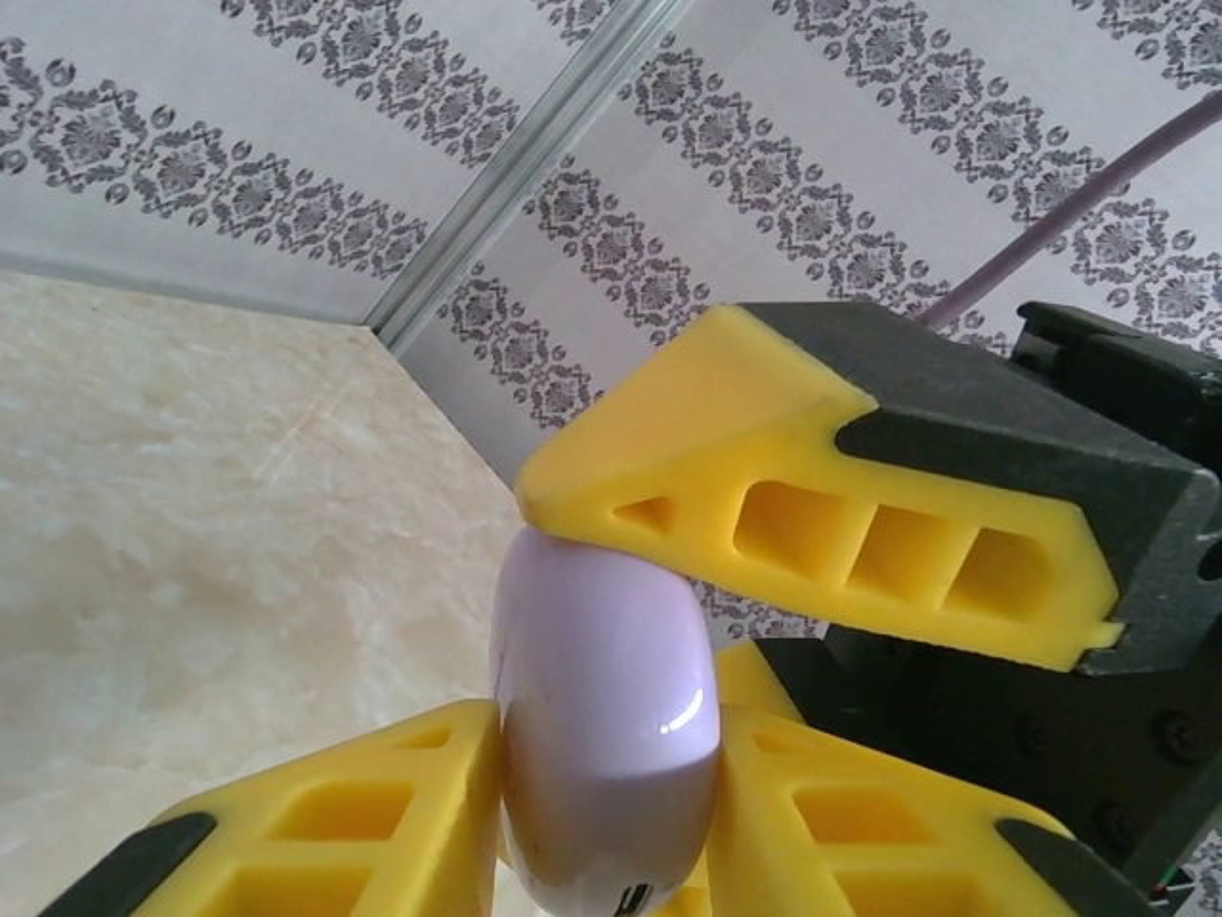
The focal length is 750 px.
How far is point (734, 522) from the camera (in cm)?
8.1
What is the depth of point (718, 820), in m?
0.075
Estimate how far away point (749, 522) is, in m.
0.086
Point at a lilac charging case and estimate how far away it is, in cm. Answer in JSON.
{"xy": [596, 734], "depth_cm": 7.3}
